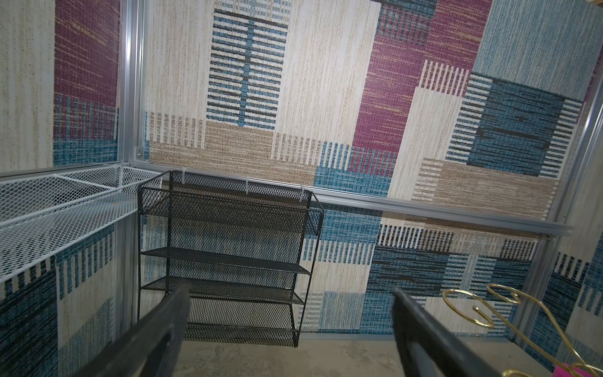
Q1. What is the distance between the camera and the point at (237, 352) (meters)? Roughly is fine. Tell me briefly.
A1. About 0.51 meters.

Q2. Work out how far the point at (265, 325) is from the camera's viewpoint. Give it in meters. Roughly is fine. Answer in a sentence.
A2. The depth is 0.54 meters.

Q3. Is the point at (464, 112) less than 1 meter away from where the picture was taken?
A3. yes

